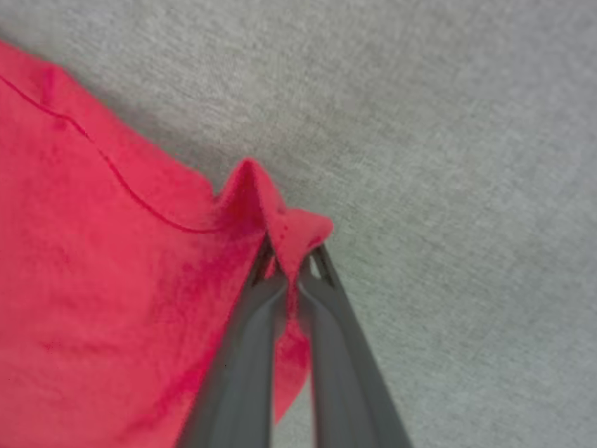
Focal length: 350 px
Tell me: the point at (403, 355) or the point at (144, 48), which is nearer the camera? point at (144, 48)
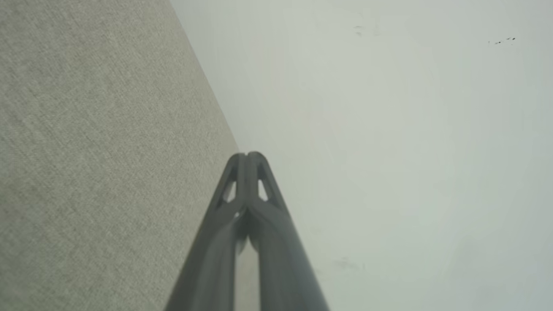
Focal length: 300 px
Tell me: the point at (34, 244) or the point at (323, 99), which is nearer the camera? point at (34, 244)
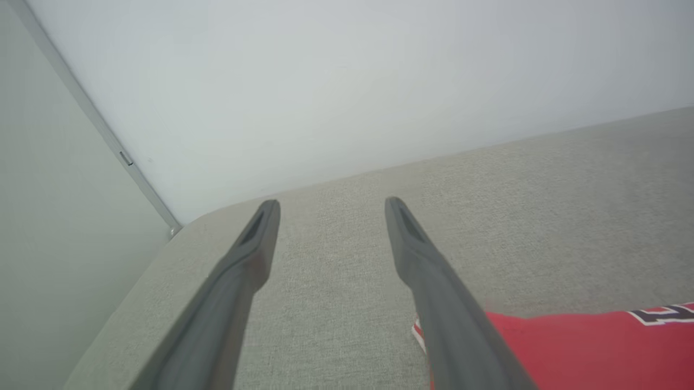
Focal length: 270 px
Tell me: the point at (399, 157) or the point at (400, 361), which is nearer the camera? point at (400, 361)
